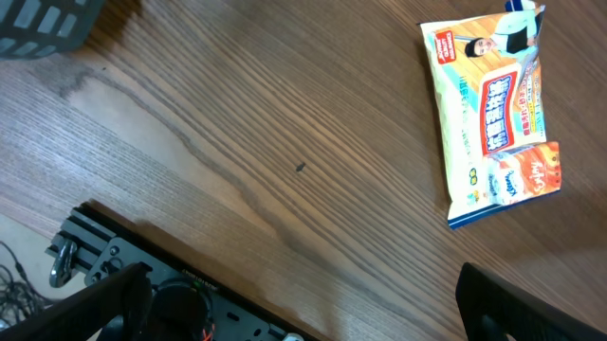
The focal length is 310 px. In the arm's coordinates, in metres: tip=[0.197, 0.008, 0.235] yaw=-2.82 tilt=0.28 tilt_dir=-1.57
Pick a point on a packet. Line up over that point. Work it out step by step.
Packet: pixel (481, 47)
Spot straight below the gripper: (282, 159)
Error right in the image: about 0.185 m
Error up in the image: about 0.113 m
Image right, in the arm's axes = (cos(yaw), sin(yaw)) = (cos(-2.82), sin(-2.82)) = (-0.949, -0.316)
Image up, in the arm's axes = (-sin(yaw), cos(yaw)) = (0.316, -0.949)
Move = error right * image right + error up * image up = 0.185 * (-0.949, -0.316) + 0.113 * (0.316, -0.949) = (-0.140, -0.166) m
Goal = tip + move = (0.197, 0.008) + (-0.140, -0.166) = (0.057, -0.158) m
Distance to move = sqrt((-0.140)^2 + (-0.166)^2) = 0.217 m
Lined up before the move (within 0.02 m)? 0.217 >= 0.02, so no
